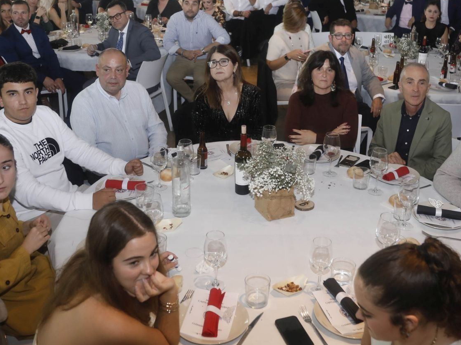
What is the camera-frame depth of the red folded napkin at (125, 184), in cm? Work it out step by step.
Opposite edges: (105, 181), (145, 183)
Real size parallel to the image plane ≈ 19.7 cm
Size in pixels = sqrt((145 - 105)^2 + (183 - 181)^2) = 40 px
Focal length ≈ 510 px
Depth = focal length * real size / size in pixels = 510 * 19.7 / 40 = 251.2 cm
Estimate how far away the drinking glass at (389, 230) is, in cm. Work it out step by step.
Opposite edges: (387, 212), (387, 246)
Real size parallel to the image plane ≈ 13.8 cm
Size in pixels = 246 - 212 = 34 px
Depth = focal length * real size / size in pixels = 510 * 13.8 / 34 = 207.0 cm
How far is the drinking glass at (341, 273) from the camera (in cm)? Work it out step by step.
Opposite edges: (342, 258), (342, 285)
Real size parallel to the image plane ≈ 10.1 cm
Size in pixels = 285 - 258 = 27 px
Depth = focal length * real size / size in pixels = 510 * 10.1 / 27 = 190.8 cm
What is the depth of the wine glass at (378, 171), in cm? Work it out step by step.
Opposite edges: (379, 147), (376, 195)
Real size parallel to the image plane ≈ 24.0 cm
Size in pixels = sqrt((379 - 376)^2 + (195 - 147)^2) = 48 px
Depth = focal length * real size / size in pixels = 510 * 24.0 / 48 = 255.0 cm
